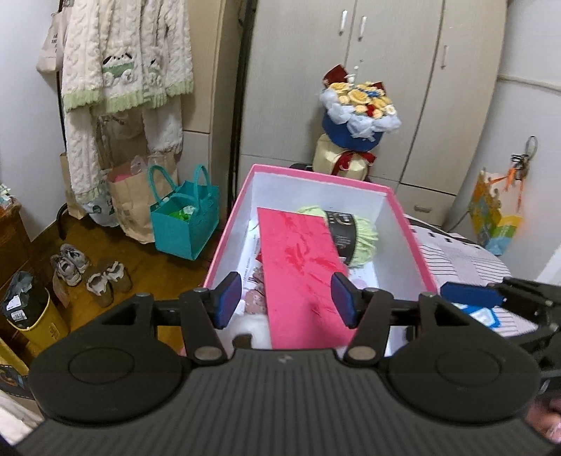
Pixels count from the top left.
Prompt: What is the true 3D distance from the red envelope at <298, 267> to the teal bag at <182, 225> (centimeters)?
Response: 71.5 centimeters

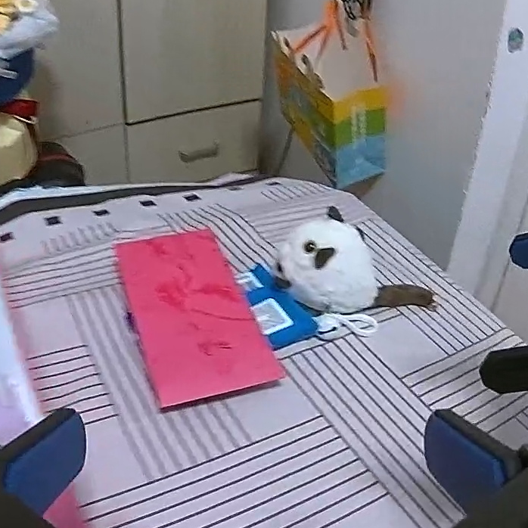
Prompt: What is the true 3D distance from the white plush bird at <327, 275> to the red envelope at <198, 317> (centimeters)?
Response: 10.4 centimeters

